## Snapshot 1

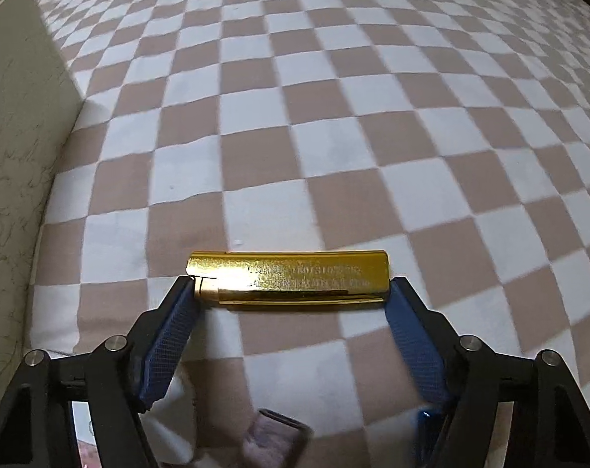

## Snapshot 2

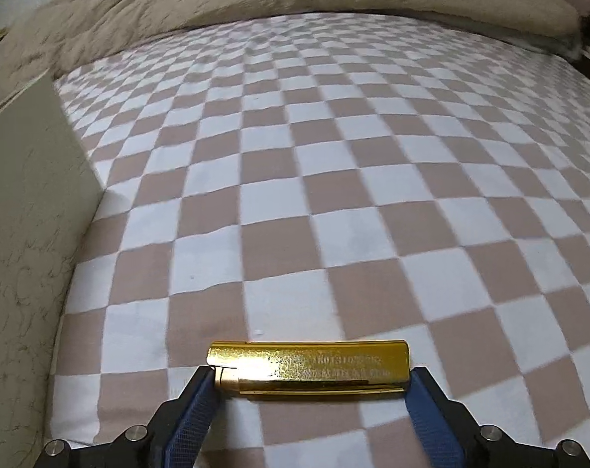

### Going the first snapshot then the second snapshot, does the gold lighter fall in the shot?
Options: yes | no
yes

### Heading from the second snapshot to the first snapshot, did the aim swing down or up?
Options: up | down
down

